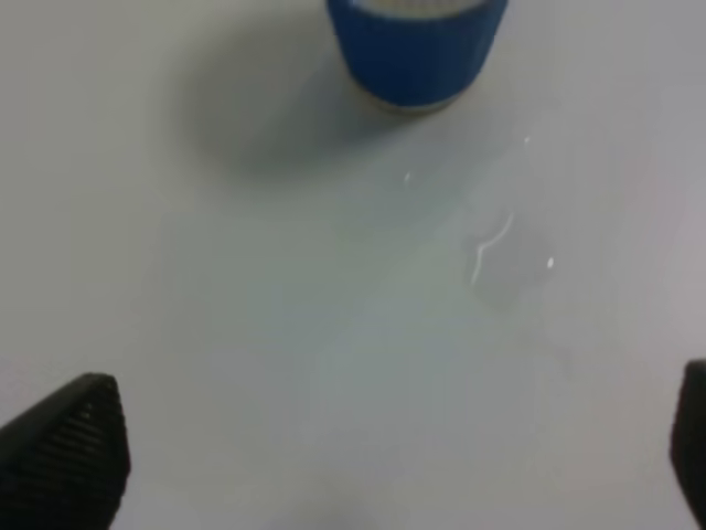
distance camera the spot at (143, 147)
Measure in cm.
25.9 cm

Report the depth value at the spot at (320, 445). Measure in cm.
21.9 cm

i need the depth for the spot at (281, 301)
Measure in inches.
9.3 in

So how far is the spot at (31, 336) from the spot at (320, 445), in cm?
10.7 cm

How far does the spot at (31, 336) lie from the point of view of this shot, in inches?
9.2 in

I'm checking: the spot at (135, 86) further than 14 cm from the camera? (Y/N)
Y

